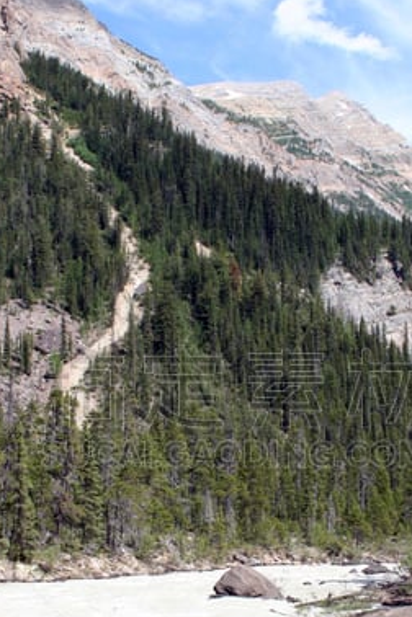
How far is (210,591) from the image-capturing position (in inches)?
1382

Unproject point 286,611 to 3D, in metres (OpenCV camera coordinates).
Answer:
(2.73, 10.23, 25.49)

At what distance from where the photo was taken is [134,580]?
149ft

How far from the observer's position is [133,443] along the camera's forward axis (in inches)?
2925

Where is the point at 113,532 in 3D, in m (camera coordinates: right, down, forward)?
(-7.56, 18.34, 62.79)

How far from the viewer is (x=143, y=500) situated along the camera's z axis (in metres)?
65.8

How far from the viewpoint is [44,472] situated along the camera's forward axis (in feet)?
199

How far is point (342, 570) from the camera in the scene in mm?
52146

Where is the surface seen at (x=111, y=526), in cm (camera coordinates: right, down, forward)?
(-770, 1782, 6292)

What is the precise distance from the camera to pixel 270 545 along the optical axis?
73.0 metres

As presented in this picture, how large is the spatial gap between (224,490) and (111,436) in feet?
42.6

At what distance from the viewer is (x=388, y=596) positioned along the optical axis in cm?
2560

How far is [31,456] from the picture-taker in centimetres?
6230
